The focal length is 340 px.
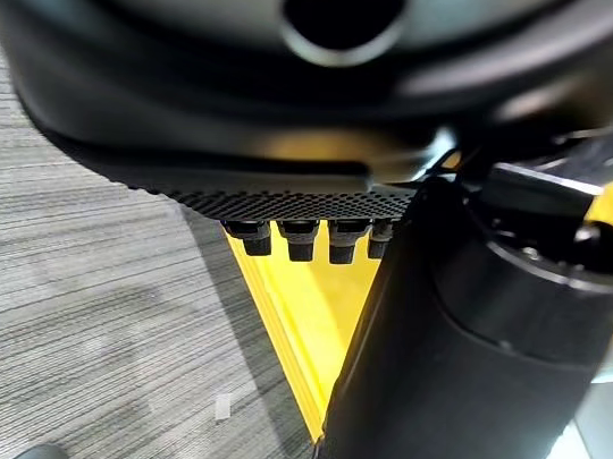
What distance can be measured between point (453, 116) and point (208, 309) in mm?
587

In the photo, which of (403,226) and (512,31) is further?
(403,226)

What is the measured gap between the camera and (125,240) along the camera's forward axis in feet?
1.797

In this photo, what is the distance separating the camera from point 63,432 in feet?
1.416

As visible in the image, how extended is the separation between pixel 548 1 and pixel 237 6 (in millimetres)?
36

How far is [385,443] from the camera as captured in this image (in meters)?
0.065

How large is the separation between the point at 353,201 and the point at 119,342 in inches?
20.97

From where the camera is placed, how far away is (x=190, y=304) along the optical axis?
57.1cm

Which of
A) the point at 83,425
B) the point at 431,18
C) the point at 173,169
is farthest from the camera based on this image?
the point at 83,425

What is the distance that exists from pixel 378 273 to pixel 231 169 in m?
0.036

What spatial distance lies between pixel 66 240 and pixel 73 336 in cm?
13.4

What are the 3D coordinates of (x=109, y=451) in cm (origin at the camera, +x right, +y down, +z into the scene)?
(-26.2, 29.6, 45.1)

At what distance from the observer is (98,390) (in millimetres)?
465

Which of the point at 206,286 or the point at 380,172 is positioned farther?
the point at 206,286

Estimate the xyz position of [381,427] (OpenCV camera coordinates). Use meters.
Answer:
(0.015, 0.039, 0.065)

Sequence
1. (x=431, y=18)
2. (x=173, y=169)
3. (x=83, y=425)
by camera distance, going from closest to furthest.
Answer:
(x=431, y=18), (x=173, y=169), (x=83, y=425)

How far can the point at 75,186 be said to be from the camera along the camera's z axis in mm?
533

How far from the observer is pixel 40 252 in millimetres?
481

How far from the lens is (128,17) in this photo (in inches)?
1.79

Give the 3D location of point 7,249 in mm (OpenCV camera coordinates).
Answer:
(-389, 28, 462)

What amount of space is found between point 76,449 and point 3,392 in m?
0.112

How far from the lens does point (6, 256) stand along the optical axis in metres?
0.459
